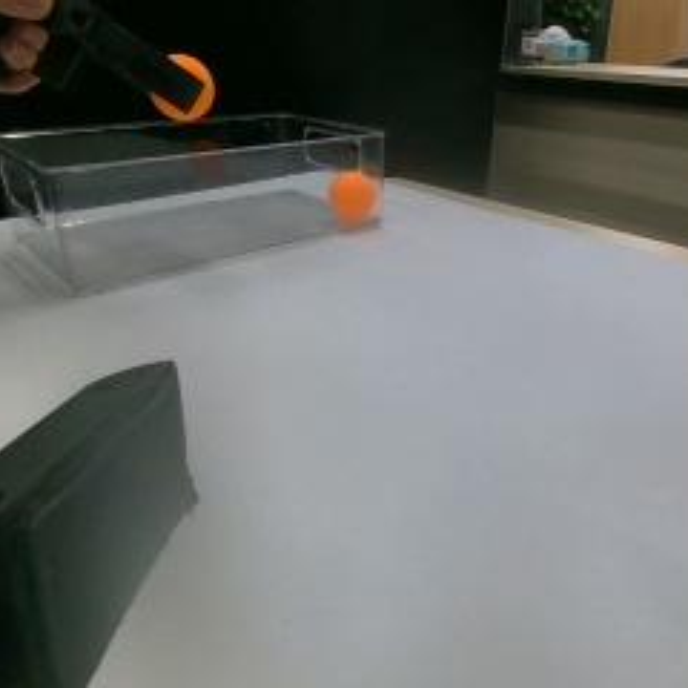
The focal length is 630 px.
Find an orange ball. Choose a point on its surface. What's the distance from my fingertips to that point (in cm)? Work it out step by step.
Where the fingertips would meet: pixel (466, 379), depth ≈ 11.2 cm
Orange ball: pixel (354, 187), depth ≈ 49.5 cm
Ahead = object depth − fingertip depth = 49.5 − 11.2 = 38.3 cm
Right of the fingertips ≈ -5.9 cm
Down from the fingertips ≈ -13.0 cm
Straight-line distance = √(ahead² + right² + down²) = √(38.3² + (-5.9)² + (-13.0)²) = 40.9 cm
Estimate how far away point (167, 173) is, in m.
0.384
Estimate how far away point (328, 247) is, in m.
0.475
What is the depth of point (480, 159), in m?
1.369
